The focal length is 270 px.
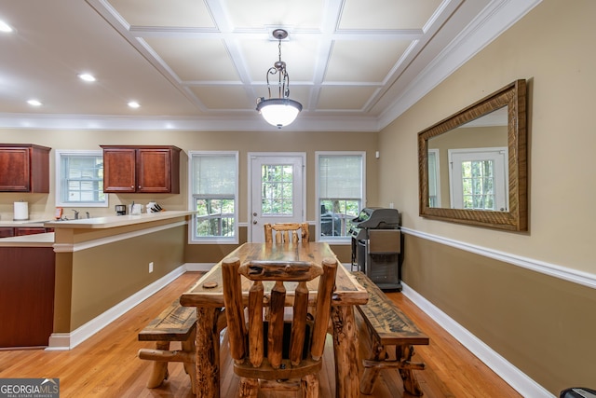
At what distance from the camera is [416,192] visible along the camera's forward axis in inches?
131

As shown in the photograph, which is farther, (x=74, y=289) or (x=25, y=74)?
(x=25, y=74)

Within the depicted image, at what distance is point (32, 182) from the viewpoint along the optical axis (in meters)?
4.33

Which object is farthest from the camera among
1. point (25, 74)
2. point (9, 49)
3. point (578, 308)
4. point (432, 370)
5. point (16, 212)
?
point (16, 212)

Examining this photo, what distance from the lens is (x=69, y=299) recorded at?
7.53 feet

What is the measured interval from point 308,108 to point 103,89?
2.79m

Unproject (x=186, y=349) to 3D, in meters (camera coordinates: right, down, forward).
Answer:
(-0.73, 0.99, 1.78)

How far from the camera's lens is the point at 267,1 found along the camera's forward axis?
198 cm

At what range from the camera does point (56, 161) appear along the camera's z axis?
463 cm

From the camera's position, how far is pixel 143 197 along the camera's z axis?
4684 millimetres

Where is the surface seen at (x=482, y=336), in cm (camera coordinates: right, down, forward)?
(147, 109, 216)

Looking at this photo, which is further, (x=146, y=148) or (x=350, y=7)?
(x=146, y=148)

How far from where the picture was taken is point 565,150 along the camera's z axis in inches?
59.6

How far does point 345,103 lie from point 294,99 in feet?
2.55

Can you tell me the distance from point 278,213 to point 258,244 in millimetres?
1972

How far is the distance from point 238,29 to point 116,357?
2.87 metres

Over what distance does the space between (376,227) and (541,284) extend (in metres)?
2.10

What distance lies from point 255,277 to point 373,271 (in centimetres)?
297

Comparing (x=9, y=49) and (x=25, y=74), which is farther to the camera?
(x=25, y=74)

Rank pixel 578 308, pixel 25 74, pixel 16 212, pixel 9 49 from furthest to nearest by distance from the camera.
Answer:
pixel 16 212, pixel 25 74, pixel 9 49, pixel 578 308

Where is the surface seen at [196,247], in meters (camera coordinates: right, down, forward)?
(-1.79, 0.85, 4.77)

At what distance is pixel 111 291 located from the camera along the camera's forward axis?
2812 millimetres

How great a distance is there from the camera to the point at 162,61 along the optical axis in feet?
9.32
